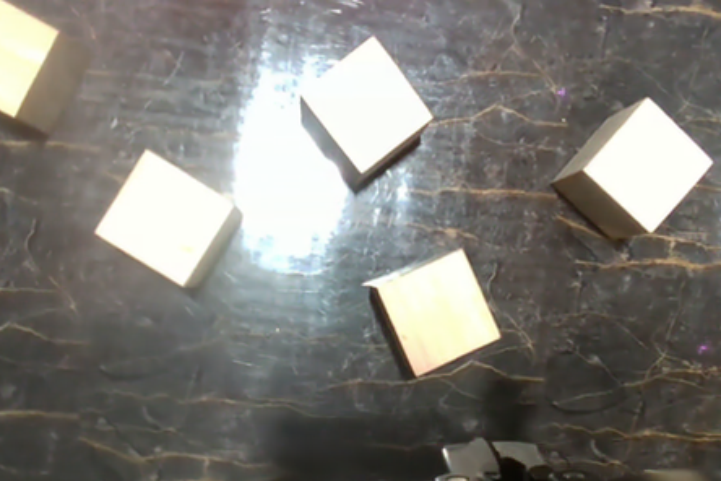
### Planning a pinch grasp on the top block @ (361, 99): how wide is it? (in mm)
About 47 mm

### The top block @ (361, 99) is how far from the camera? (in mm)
About 369 mm

